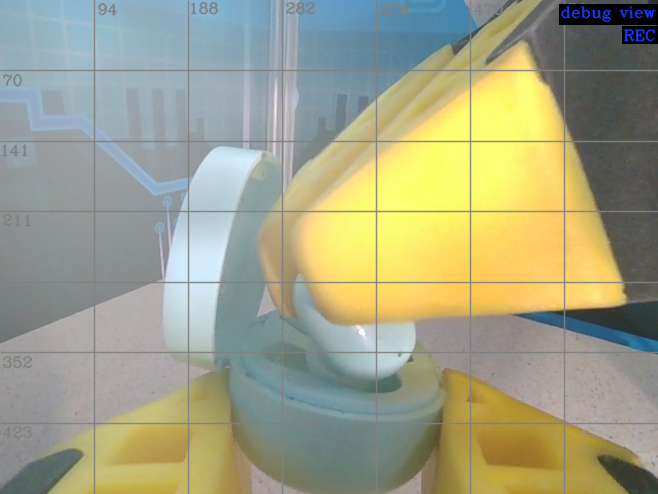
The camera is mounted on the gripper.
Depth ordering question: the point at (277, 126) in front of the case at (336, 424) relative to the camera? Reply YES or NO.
NO.
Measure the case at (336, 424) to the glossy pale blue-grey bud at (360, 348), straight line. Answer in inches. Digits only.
0.4
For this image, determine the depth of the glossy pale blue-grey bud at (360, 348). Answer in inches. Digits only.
2.7
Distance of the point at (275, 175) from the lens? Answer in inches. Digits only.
4.0
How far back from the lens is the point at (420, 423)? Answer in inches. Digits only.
2.7
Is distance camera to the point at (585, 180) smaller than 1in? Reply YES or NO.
NO.
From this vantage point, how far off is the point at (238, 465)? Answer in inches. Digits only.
2.9
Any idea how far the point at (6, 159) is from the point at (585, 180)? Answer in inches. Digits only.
24.1
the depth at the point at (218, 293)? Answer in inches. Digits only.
2.8
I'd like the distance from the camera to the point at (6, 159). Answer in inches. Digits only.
20.2
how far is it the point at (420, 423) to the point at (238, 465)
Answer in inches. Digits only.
1.2
